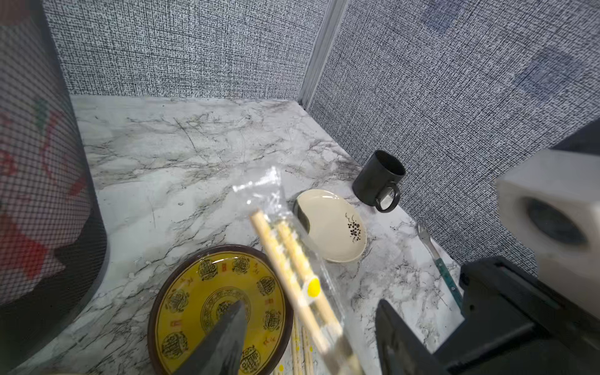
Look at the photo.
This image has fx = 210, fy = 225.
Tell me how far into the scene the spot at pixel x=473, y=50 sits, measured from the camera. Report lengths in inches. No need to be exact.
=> 17
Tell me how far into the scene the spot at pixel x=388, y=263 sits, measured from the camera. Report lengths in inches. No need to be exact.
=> 15
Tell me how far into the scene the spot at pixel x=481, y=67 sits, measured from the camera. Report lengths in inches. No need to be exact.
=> 17
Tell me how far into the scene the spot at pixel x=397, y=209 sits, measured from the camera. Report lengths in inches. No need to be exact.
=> 20
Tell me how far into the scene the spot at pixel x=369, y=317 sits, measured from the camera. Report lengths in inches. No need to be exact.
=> 12
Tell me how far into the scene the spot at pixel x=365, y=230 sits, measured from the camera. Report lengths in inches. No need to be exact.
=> 17
